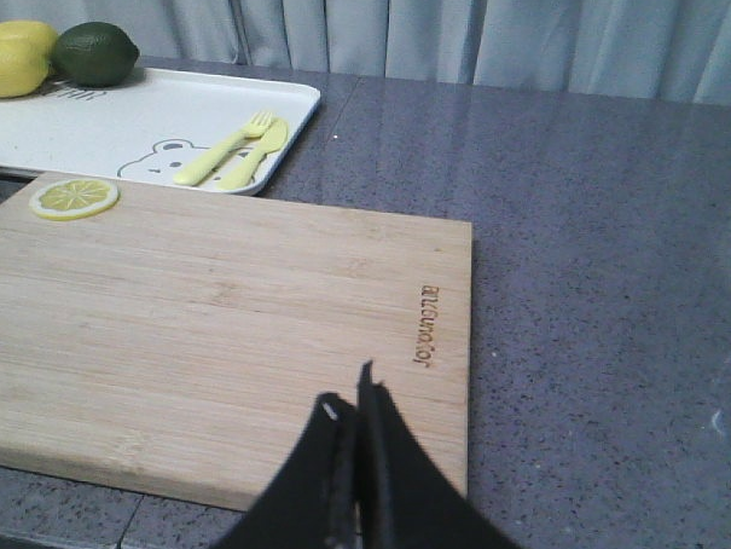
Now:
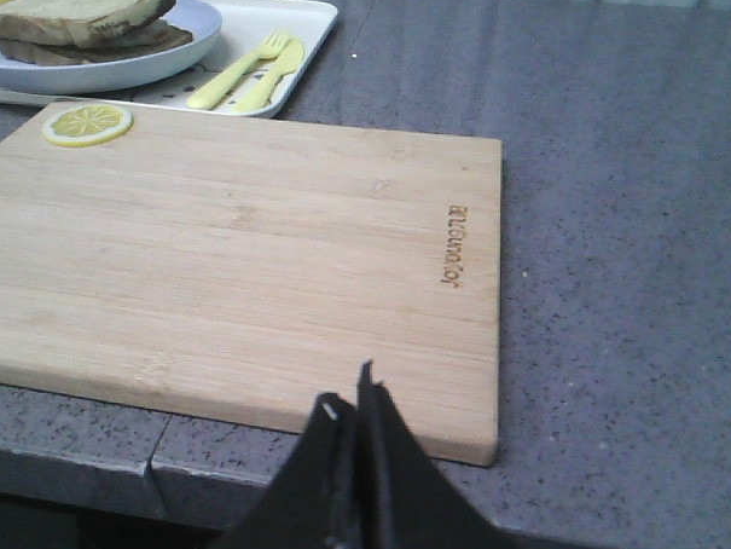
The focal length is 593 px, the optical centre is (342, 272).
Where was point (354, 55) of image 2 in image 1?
[335, 136]
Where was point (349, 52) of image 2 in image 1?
[331, 133]
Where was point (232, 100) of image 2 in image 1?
[217, 177]
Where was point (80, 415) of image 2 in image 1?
[51, 494]
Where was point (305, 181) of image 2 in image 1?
[284, 259]
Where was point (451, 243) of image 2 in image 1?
[423, 323]
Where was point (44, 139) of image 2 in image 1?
[31, 212]
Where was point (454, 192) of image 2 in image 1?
[428, 273]
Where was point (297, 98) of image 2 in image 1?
[280, 176]
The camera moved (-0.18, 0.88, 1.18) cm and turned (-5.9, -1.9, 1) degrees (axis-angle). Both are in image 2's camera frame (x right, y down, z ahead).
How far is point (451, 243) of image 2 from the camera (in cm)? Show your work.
Match in image 1: (423, 323)
Lens distortion: small
With the camera's turn undone = (423, 323) rotated by (5.9, 1.9, -1) degrees = (443, 260)
Disparity in y = 260 − 243 = 17 px
Pixels from centre = 260 − 272 = -12 px
Depth = (focal length × move down − pixels from centre × move ahead) / disparity = (593 × 0.88 − (-12) × 1.18) / 17 = (521.84 − (-14.16)) / 17 = 536 / 17 = 31.5 cm
